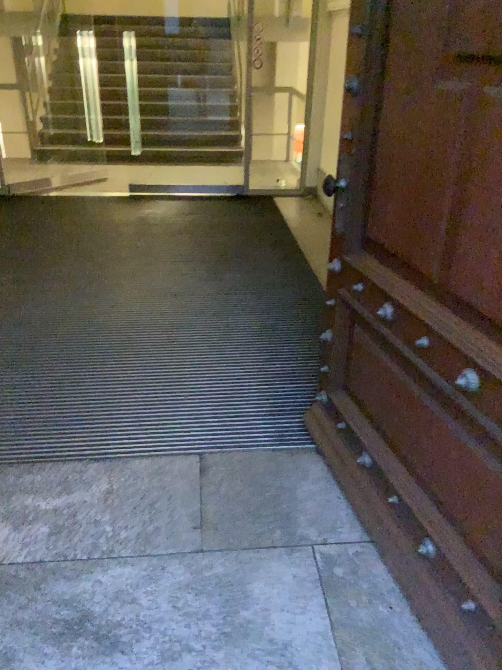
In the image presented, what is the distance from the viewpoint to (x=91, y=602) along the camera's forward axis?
1642 millimetres

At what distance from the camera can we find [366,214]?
1.86 m

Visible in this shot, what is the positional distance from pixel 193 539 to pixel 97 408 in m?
0.89

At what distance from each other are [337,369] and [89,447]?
1.06m

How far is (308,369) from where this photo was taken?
2861 millimetres

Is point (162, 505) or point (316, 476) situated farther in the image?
point (316, 476)

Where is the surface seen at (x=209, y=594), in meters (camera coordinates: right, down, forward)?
(-0.12, 0.80, 1.68)

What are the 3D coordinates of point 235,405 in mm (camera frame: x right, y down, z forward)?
(-67, 357, 2547)

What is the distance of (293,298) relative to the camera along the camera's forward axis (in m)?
3.61

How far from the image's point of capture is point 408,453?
1739 millimetres

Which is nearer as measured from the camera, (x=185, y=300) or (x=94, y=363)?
(x=94, y=363)

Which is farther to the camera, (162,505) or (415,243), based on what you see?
(162,505)

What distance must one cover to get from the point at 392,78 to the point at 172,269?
8.59ft

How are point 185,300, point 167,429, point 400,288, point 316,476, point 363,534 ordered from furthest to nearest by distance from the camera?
1. point 185,300
2. point 167,429
3. point 316,476
4. point 363,534
5. point 400,288

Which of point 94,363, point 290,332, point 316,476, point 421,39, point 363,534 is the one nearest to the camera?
point 421,39

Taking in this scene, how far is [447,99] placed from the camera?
134 cm

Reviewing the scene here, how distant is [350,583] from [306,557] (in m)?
0.16

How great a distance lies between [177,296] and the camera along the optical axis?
3.62 metres

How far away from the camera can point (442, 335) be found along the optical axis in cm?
147

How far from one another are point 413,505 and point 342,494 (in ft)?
1.30

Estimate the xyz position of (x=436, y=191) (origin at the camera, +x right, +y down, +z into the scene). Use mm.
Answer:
(481, -351, 1429)

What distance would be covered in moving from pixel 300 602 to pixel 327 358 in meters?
0.95

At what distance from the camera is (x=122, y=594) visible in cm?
167
